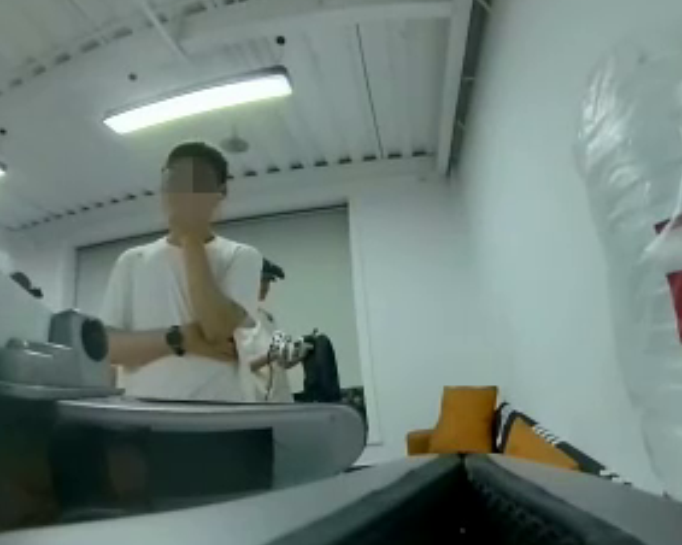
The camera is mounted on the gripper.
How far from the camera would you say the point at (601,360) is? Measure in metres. 0.816 metres
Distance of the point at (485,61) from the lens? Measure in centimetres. 170.7 centimetres
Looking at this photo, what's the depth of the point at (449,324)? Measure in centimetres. 287.6 centimetres
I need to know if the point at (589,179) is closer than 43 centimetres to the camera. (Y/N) Y
